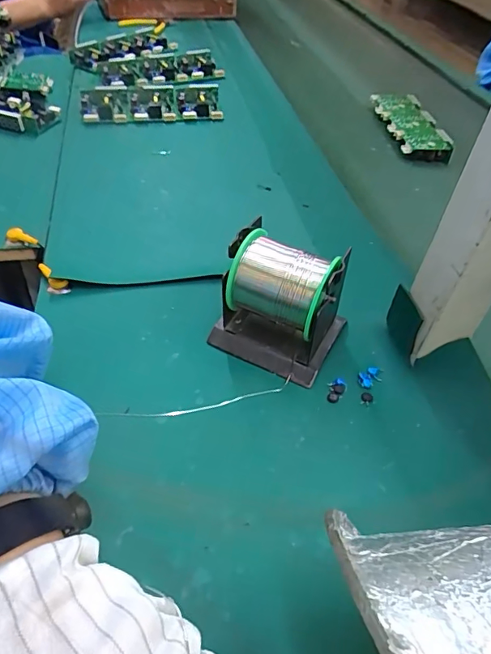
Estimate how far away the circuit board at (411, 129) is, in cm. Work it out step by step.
Opposite edges: (384, 94), (444, 163)
Real size ≈ 13.2 cm
Size in the image = sqrt((444 - 384)^2 + (163 - 94)^2) = 91 px
Focal length ≈ 460 px
Depth = focal length * real size / size in the image = 460 * 13.2 / 91 = 66.7 cm
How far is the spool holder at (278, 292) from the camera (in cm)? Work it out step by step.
Opposite edges: (351, 248), (302, 386)
Real size ≈ 11.4 cm
Size in the image = sqrt((351 - 302)^2 + (386 - 248)^2) = 146 px
Depth = focal length * real size / size in the image = 460 * 11.4 / 146 = 35.9 cm
